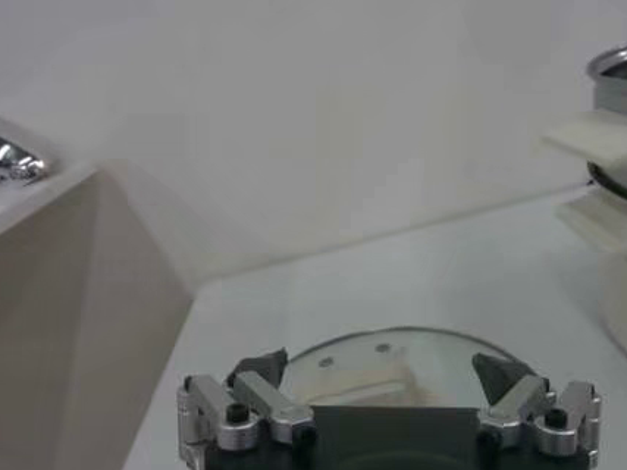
In this photo, of pixel x=522, y=144 and pixel x=339, y=338, the one closer to the camera is pixel x=339, y=338.
In this photo, of pixel x=56, y=389 and pixel x=93, y=157, the one closer to the camera is pixel x=93, y=157.
Measured in 3D, the distance from pixel x=93, y=157 to pixel x=257, y=322 is 12 in.
By my estimate, pixel x=250, y=21 is 23 in from the camera.
